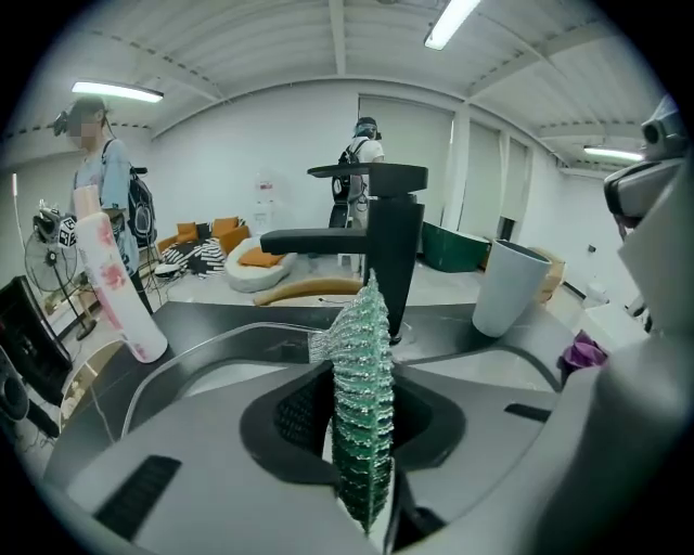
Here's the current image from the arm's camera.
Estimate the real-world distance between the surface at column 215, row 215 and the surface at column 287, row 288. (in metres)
3.035
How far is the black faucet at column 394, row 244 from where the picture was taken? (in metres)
0.136
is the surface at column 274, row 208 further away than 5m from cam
Nope.
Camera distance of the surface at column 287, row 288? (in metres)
0.432
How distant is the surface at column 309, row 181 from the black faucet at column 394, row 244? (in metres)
2.560
